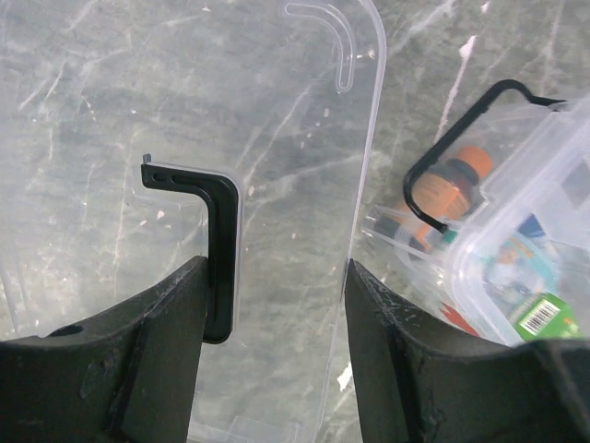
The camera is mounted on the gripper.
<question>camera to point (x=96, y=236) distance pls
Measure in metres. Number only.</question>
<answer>0.248</answer>
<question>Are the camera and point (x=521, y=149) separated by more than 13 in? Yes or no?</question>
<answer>no</answer>
